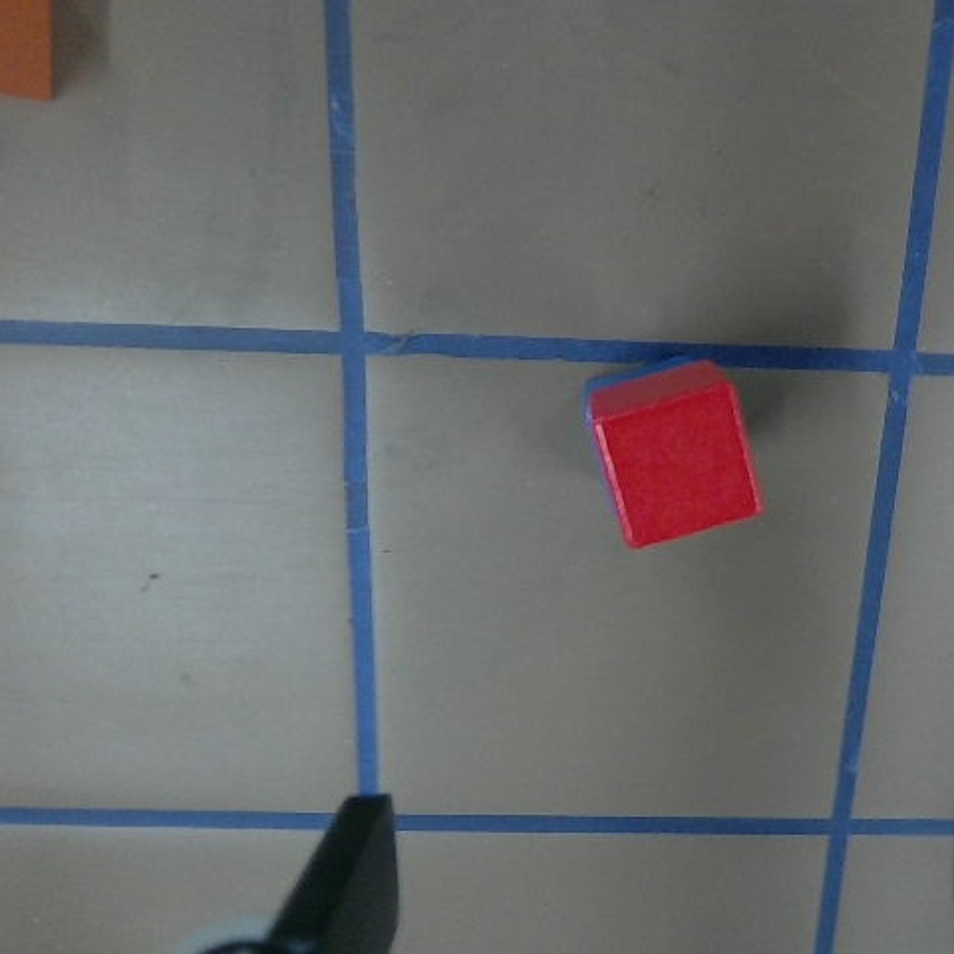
Q1. At what distance from the camera does the red block @ (666, 422) appear?
A1. 314 millimeters

